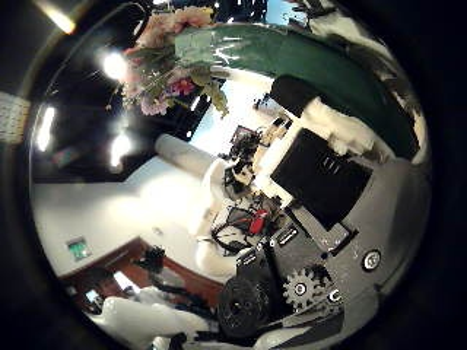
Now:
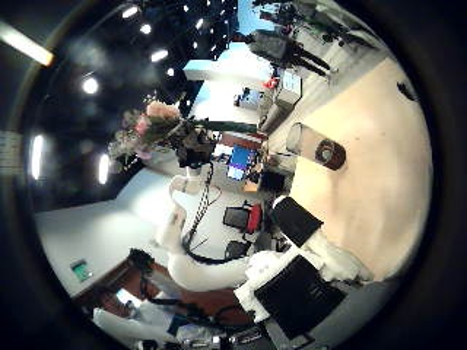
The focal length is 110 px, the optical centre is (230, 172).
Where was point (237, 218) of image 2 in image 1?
[240, 218]
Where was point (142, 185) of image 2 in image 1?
[152, 173]
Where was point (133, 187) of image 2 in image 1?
[144, 173]
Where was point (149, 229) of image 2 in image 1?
[155, 217]
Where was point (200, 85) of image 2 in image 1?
[222, 83]
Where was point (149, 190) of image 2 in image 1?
[159, 178]
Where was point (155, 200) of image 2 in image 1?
[164, 189]
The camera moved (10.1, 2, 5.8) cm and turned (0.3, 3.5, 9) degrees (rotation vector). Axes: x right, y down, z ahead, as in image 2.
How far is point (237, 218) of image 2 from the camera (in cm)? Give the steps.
Match in image 1: (240, 218)
Lens distortion: small
Without the rotation = (240, 218) rotated by (-0.3, -3.5, -9) degrees = (240, 217)
Disparity in x = 240 - 237 = 3 px, too small to triangulate
Depth by eye: about 216.2 cm
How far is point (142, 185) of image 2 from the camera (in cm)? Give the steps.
Match in image 1: (152, 173)
Lens distortion: too large to triangulate
Depth by eye: about 221.8 cm
